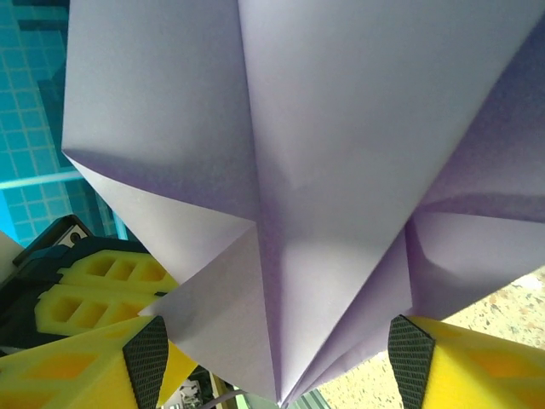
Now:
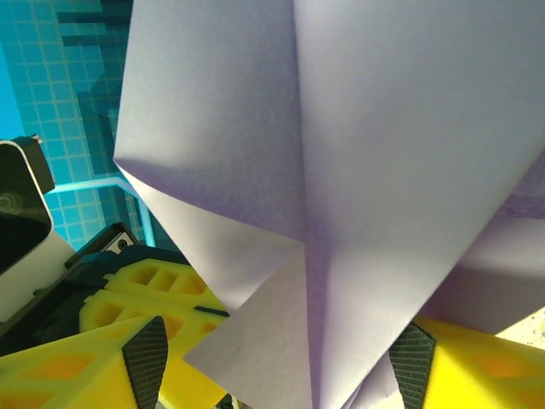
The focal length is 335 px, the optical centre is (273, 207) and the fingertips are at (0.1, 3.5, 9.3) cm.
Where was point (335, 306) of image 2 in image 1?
[288, 282]
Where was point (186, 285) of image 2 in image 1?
[145, 273]
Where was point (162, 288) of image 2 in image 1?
[120, 277]
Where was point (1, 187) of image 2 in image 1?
out of view
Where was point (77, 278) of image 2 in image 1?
[28, 275]
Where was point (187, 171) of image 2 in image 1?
[139, 159]
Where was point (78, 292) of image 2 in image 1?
[31, 289]
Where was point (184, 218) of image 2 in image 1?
[138, 205]
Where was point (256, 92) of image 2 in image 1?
[203, 81]
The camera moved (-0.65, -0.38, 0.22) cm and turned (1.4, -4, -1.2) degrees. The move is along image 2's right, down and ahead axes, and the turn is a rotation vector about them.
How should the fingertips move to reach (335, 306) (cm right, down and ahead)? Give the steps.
Same point in image 1: (288, 282)
Lens distortion: small
Without the rotation = (288, 282) rotated by (-1.4, 4, 1.2) degrees = (310, 292)
Parallax in x = 310 - 335 = -25 px
Pixels from centre = 310 - 273 = 37 px
Depth = (focal length * move right - pixels from centre * move ahead) / parallax = (335 * (-0.65) - 37 * 0.22) / (-25) = (-217.75 - 8.14) / (-25) = -225.89 / (-25) = 9.0 cm
Right of the camera = (x - centre x) * depth / focal length = (335 - 273) * 9.0 / 335 = 1.7 cm
Down from the camera = (y - centre y) * depth / focal length = (306 - 207) * 9.0 / 335 = 2.7 cm
From the fingertips = (right, down, depth) - fingertips = (1.7, 2.7, 9.0) - (0.1, 3.5, 9.3) = (1.6, -0.8, -0.3) cm
Between the fingers? yes
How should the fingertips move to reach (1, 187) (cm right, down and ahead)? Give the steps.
Same point in image 1: out of view, so can't triangulate
Depth: about 12.1 cm
Right of the camera: about -10.0 cm
Down from the camera: about -0.8 cm
From the fingertips = (right, down, depth) - fingertips = (-10.0, -0.8, 12.1) - (0.1, 3.5, 9.3) = (-10.1, -4.3, 2.8) cm
Between the fingers? no
